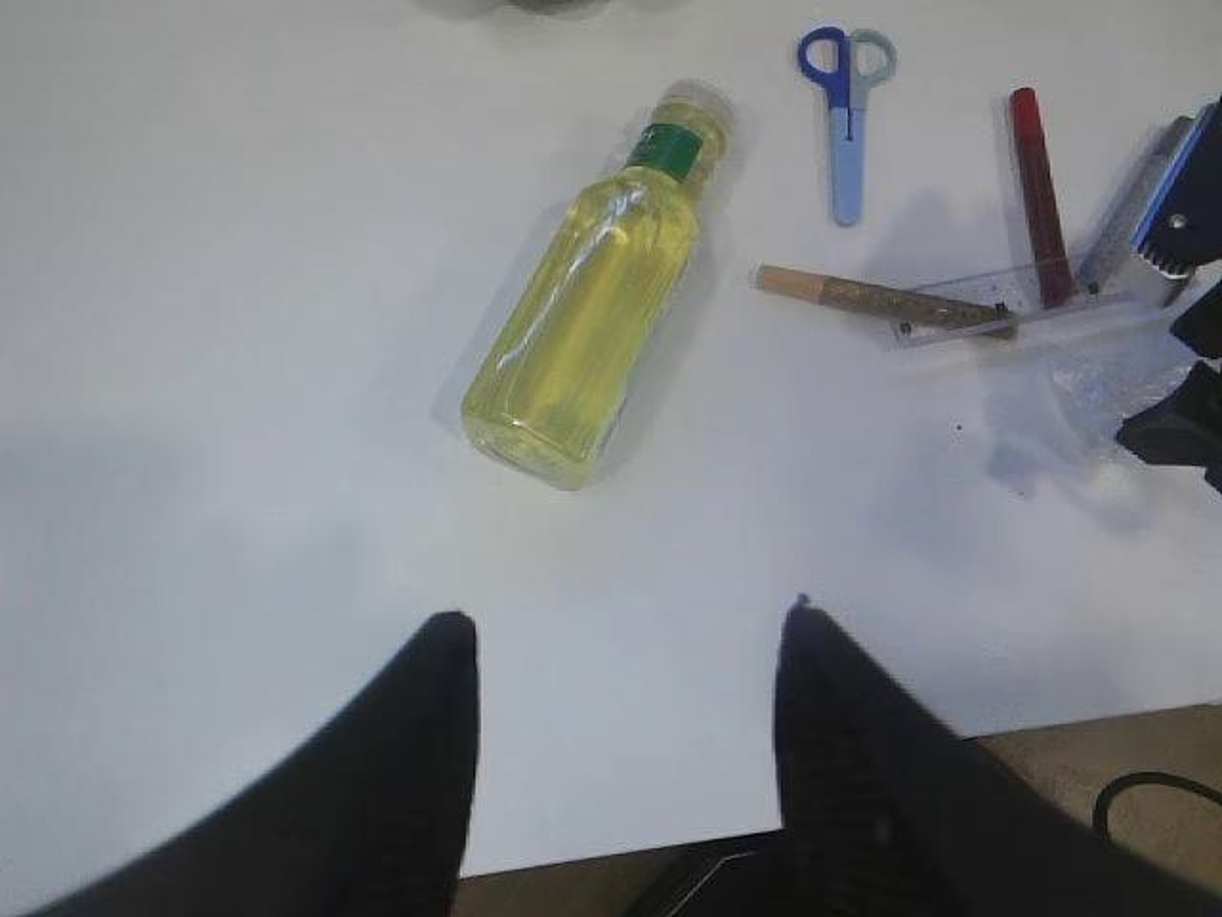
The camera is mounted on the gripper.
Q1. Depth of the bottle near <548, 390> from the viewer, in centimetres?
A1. 38.8 centimetres.

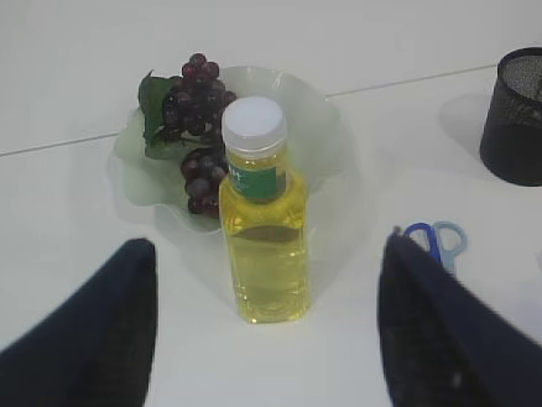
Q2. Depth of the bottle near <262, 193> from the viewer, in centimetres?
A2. 39.7 centimetres.

